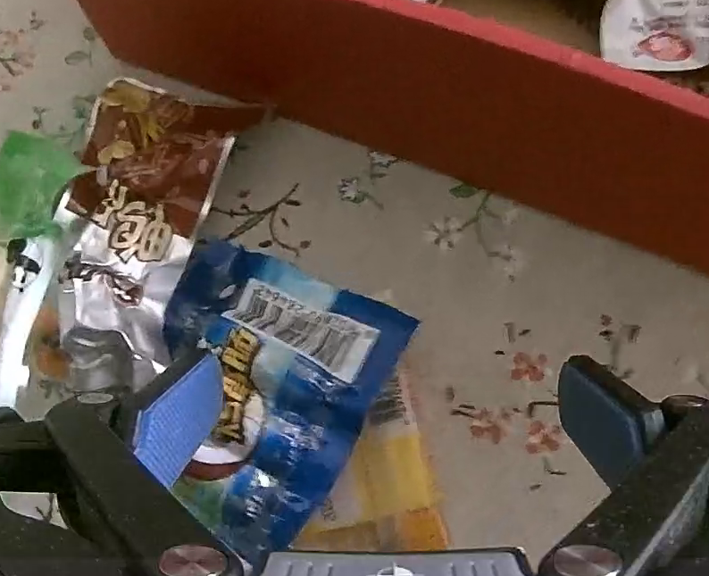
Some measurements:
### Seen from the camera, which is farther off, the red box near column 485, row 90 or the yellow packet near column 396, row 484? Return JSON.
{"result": "yellow packet"}

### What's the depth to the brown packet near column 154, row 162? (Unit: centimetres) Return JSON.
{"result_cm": 19.3}

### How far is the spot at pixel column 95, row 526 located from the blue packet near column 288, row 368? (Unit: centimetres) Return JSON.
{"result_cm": 9.4}

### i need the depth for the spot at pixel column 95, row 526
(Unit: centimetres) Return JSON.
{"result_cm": 7.2}

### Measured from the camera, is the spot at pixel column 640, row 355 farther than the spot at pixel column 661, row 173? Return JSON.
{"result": true}

